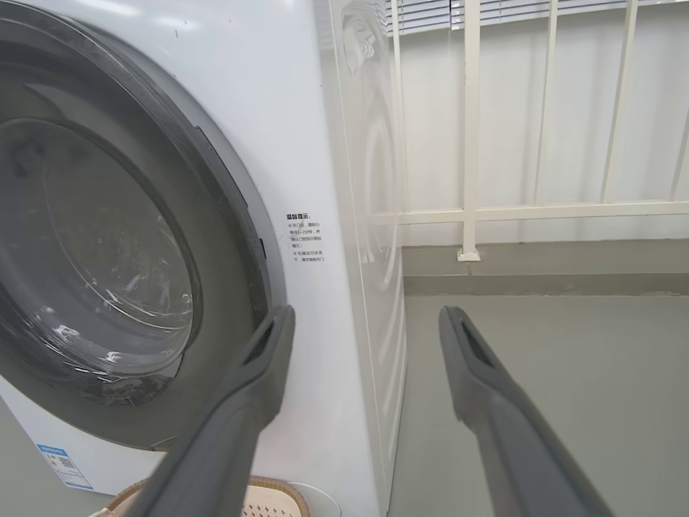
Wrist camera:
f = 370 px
depth of the spot at pixel (504, 316)
Reply in plain English. Answer: From the look of it, the spot at pixel (504, 316) is 1.038 metres from the camera.
depth of the spot at pixel (526, 129)
Reply in plain English. Answer: From the look of it, the spot at pixel (526, 129) is 1.074 metres from the camera.
depth of the spot at pixel (549, 152)
Reply in plain English. Answer: From the look of it, the spot at pixel (549, 152) is 1.086 metres from the camera.
depth of the spot at pixel (675, 434)
Reply in plain English. Answer: From the look of it, the spot at pixel (675, 434) is 0.608 metres from the camera.
depth of the spot at pixel (57, 308)
Reply in plain English. Answer: From the look of it, the spot at pixel (57, 308) is 0.502 metres from the camera.
depth of the spot at pixel (590, 356)
Reply in plain English. Answer: From the look of it, the spot at pixel (590, 356) is 0.837 metres from the camera.
How far does the spot at pixel (435, 190) lie from the point of view of this shot? Reply in plain English. Answer: Relative to the camera, the spot at pixel (435, 190) sits at a depth of 1.209 metres.
